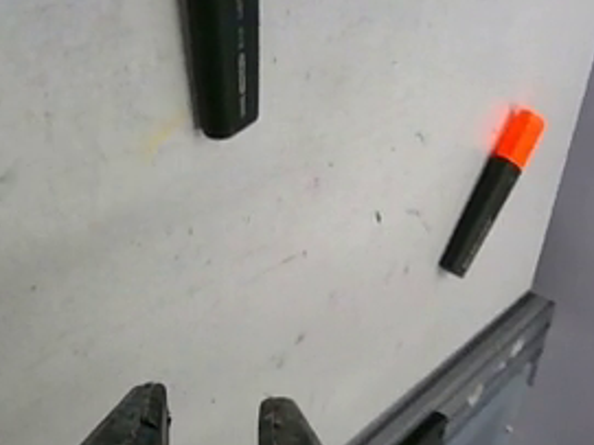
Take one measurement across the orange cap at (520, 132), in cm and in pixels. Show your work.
Real size ≈ 3.3 cm
Endpoints: (507, 159), (532, 110)
Apparent size = √((532 - 507)² + (159 - 110)²) = 55 px
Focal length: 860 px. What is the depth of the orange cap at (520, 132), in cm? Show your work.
Distance = focal length × real size / apparent size = 860 × 3.3 / 55 = 51.6 cm
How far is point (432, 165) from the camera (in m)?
0.46
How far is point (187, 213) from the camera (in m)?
0.31
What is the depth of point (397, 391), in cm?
55.1
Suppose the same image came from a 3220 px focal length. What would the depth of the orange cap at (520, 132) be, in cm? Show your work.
Distance = focal length × real size / apparent size = 3220 × 3.3 / 55 = 193.2 cm
